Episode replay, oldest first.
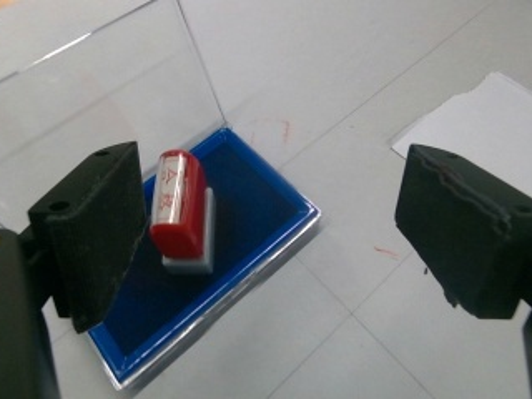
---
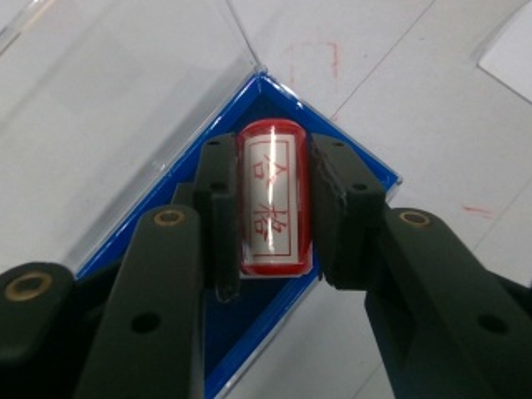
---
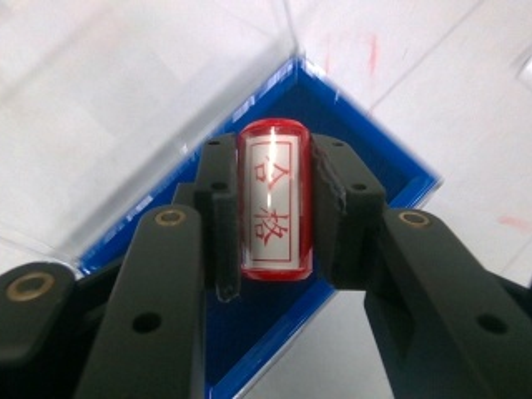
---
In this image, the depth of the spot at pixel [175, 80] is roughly 17.6 cm.
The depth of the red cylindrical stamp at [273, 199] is 9.7 cm.
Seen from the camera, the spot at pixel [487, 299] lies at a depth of 6.1 cm.
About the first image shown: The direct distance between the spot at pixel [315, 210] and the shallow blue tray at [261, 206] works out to 3.0 cm.
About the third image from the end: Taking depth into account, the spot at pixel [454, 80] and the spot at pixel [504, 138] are 5.7 cm apart.
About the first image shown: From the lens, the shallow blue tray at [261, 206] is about 20.7 cm away.
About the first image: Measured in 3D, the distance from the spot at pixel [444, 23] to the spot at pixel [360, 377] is 27.9 cm.
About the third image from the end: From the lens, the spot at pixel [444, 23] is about 30.1 cm away.
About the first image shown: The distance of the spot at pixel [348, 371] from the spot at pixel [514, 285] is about 12.4 cm.
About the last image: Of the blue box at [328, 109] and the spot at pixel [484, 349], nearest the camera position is the spot at pixel [484, 349].
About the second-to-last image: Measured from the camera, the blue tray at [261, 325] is 15.8 cm away.
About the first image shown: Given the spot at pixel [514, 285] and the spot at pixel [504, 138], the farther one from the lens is the spot at pixel [504, 138].
